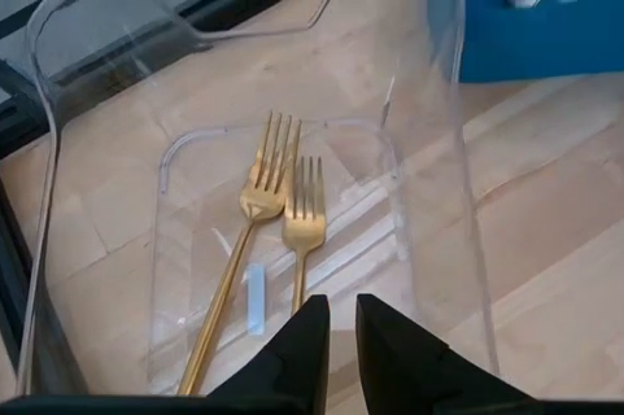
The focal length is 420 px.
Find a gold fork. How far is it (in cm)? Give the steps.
Location: (304, 226)
Edges: (283, 235), (324, 235)
Apparent size = 324 - 283 = 41 px
Physical size ≈ 2.4 cm
Distance = focal length × physical size / apparent size = 420 × 2.4 / 41 = 24.6 cm
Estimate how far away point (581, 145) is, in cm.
24.3
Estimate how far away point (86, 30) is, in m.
0.28
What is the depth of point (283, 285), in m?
0.23
